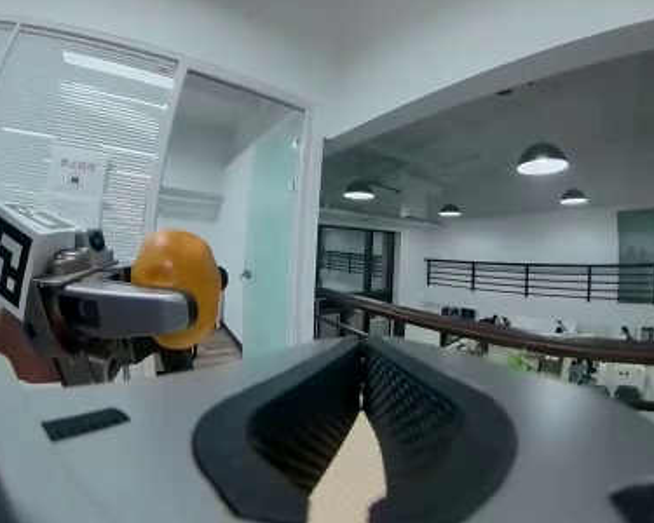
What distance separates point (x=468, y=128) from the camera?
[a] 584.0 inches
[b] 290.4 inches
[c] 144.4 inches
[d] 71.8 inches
c
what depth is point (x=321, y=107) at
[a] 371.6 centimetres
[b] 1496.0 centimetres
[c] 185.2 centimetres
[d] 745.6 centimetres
c
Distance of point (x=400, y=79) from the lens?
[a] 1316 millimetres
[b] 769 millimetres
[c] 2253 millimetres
a
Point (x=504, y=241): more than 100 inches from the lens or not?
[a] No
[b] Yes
b
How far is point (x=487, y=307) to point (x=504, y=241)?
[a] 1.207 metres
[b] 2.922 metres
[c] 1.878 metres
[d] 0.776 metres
c
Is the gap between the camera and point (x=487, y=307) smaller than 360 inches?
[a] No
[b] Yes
b
